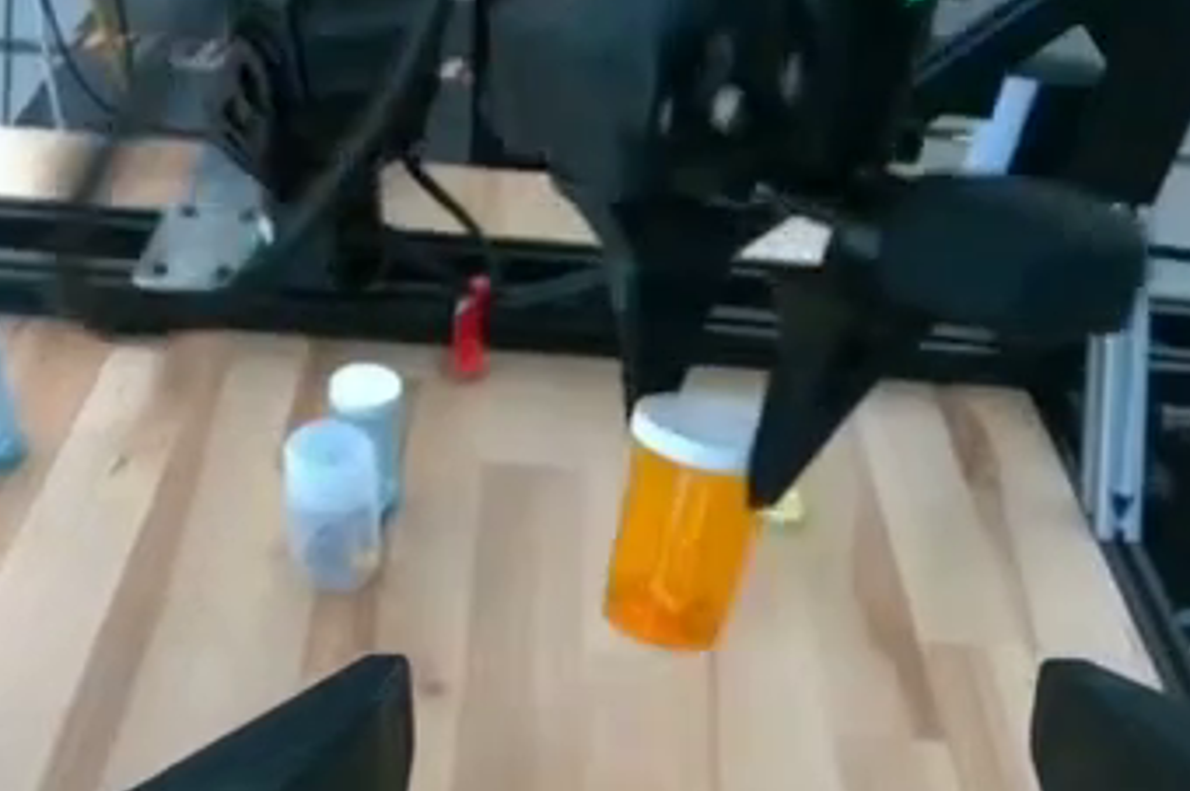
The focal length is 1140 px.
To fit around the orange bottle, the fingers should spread 4.1 cm.
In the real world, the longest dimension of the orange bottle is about 7.5 cm.
